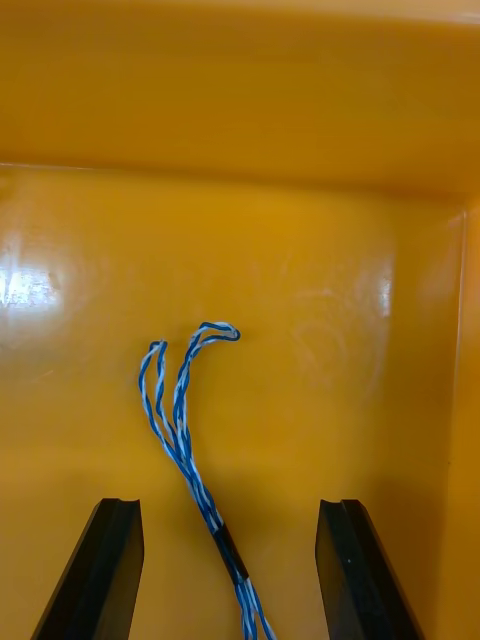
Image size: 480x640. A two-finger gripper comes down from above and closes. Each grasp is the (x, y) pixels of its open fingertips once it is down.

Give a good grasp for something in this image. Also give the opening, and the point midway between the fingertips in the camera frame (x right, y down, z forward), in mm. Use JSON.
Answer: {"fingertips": [[139, 353], [229, 544]], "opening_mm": 66, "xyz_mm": [-15, 40, 123]}

